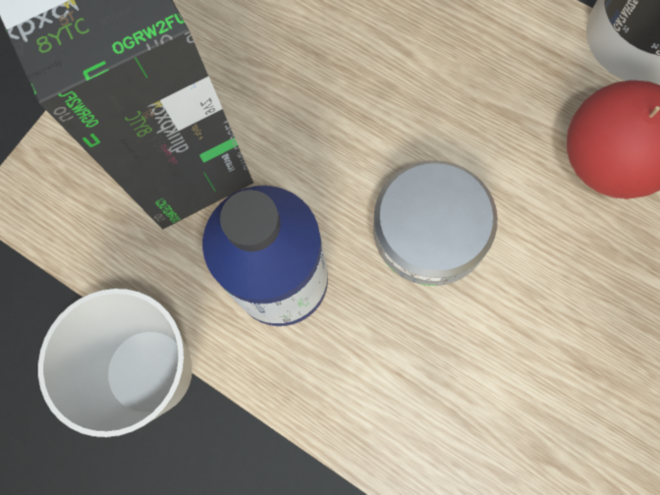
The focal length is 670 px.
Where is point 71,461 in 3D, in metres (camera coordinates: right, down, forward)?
(-0.178, 0.147, 0.462)

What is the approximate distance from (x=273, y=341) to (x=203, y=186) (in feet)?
0.39

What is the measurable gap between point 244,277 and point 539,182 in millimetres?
249

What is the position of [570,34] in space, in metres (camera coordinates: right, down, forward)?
(0.190, -0.168, 0.532)

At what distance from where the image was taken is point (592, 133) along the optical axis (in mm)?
443

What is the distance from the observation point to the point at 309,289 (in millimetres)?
414

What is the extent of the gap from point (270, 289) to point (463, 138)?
0.715 ft

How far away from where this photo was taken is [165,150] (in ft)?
1.32

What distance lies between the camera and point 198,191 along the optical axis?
474 mm

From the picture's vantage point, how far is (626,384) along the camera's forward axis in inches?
18.08

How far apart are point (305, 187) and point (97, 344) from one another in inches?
7.29

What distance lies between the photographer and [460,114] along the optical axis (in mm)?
517

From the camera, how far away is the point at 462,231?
456mm

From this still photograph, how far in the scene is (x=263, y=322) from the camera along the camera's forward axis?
475mm

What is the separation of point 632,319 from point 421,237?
0.527 ft

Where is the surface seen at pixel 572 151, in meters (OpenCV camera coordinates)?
(0.167, -0.066, 0.465)

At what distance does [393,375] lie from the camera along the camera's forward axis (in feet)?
1.53
